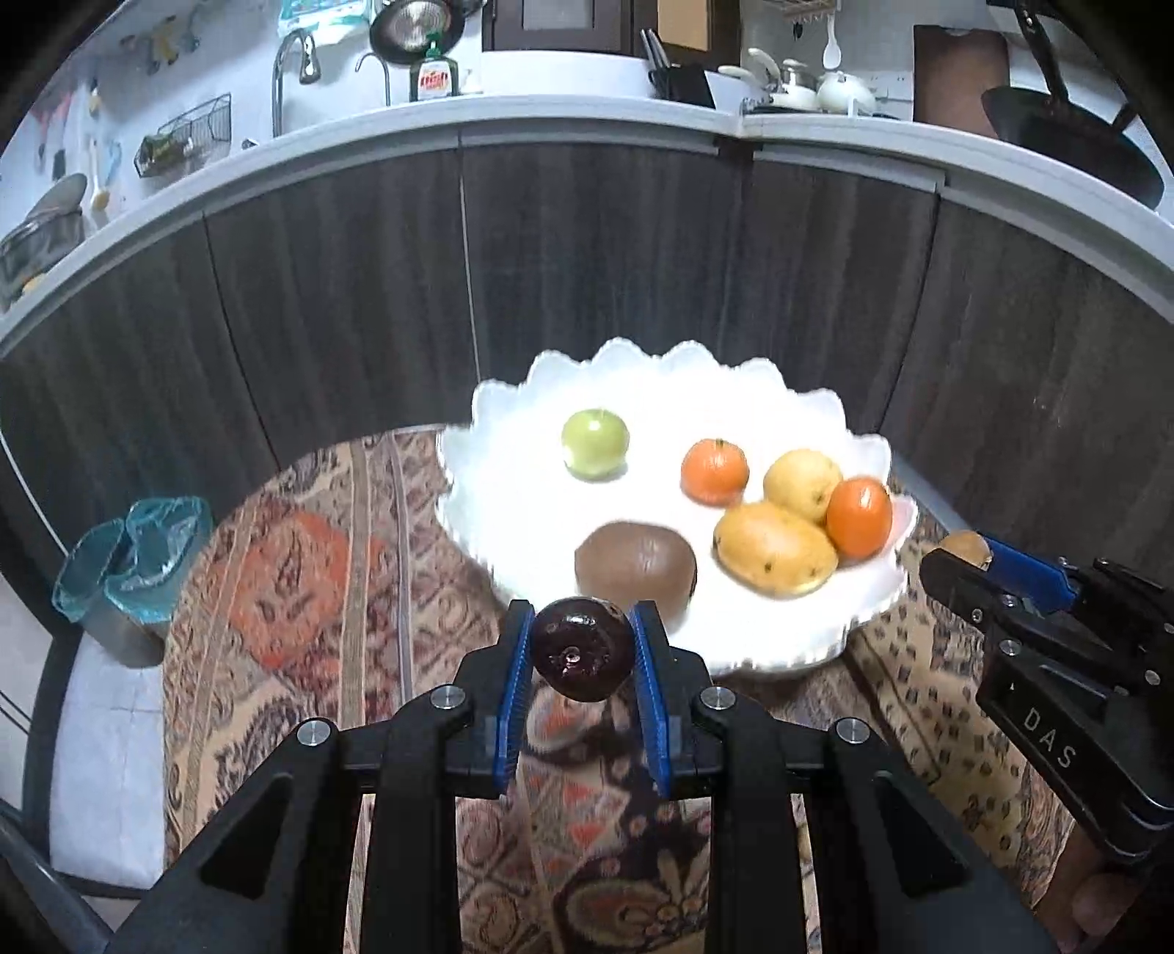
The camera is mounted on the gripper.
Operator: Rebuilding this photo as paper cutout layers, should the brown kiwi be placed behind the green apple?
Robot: no
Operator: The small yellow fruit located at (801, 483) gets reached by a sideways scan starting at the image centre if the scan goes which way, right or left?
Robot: right
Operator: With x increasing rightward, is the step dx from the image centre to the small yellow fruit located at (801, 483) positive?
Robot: yes
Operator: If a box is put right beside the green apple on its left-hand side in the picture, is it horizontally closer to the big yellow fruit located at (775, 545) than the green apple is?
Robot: no
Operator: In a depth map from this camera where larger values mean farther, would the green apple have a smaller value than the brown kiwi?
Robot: no
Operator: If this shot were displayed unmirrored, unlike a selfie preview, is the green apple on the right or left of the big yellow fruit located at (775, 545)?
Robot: left
